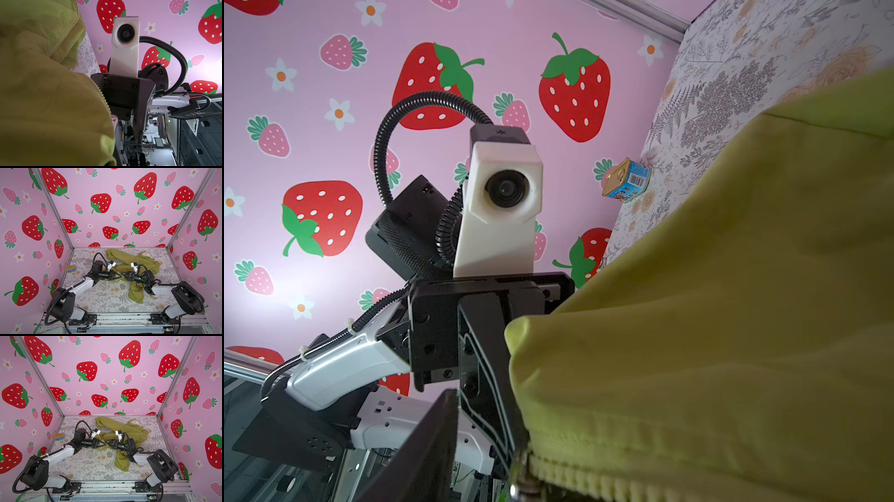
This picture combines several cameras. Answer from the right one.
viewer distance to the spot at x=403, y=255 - 21cm
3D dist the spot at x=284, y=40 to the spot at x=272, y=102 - 12cm
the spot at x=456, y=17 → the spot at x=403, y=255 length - 62cm
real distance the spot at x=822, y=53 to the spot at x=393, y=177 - 71cm
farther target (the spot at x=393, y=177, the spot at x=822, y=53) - the spot at x=393, y=177
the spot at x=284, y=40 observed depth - 53cm
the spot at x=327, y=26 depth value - 54cm
